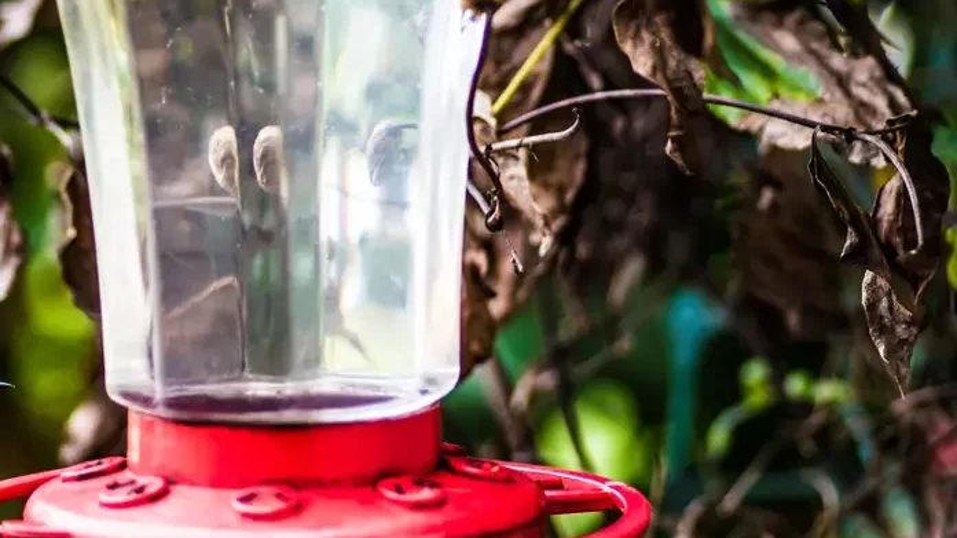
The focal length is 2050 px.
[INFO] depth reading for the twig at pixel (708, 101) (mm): 527
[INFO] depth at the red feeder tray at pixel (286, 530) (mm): 464
